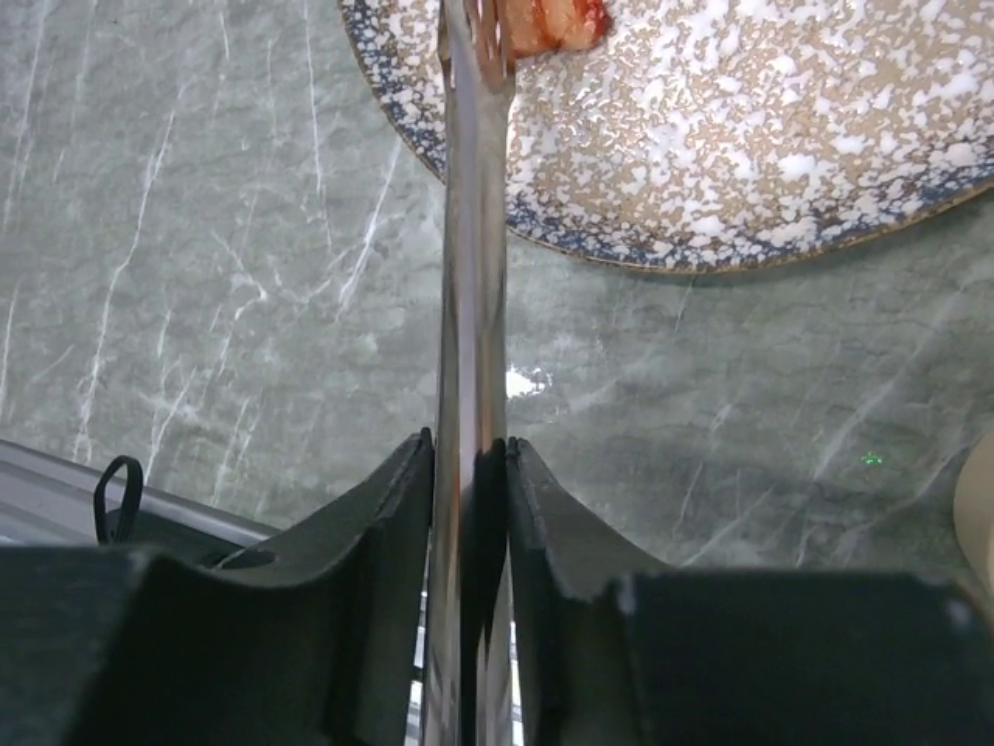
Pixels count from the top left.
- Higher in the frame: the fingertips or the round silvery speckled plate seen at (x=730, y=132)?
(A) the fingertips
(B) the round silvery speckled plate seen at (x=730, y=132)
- B
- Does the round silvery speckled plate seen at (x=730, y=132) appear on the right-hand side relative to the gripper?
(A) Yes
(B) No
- A
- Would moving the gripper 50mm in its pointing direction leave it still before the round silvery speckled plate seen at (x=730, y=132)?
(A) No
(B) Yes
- B
